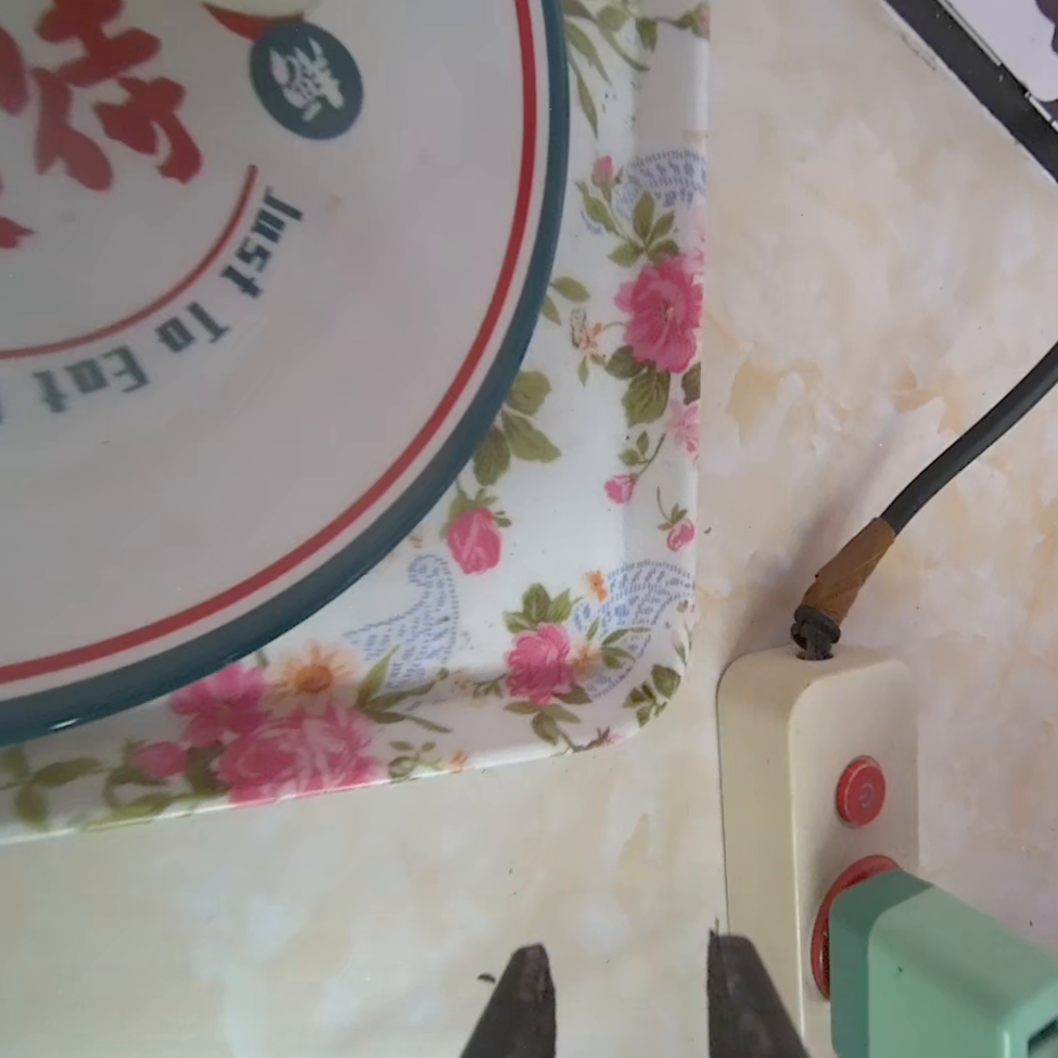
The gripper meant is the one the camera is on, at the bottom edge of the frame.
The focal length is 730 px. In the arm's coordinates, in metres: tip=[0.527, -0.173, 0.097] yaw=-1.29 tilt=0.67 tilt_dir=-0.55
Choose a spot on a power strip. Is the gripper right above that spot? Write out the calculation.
Power strip: pixel (784, 813)
Spot straight below the gripper: (441, 815)
Gap right in the image ~ 0.079 m
Gap up in the image ~ -0.006 m
Image right, in the arm's axes = (cos(yaw), sin(yaw)) = (cos(-1.29), sin(-1.29)) = (0.277, -0.961)
Image up, in the arm's axes = (-sin(yaw), cos(yaw)) = (0.961, 0.277)
Move = gap right * image right + gap up * image up = 0.079 * (0.277, -0.961) + (-0.006) * (0.961, 0.277) = (0.016, -0.078) m
Goal = tip + move = (0.527, -0.173) + (0.016, -0.078) = (0.543, -0.251) m
Length of the move = sqrt(0.016**2 + (-0.078)**2) = 0.080 m
Lined up (within 0.02 m)? 0.080 >= 0.02, so no
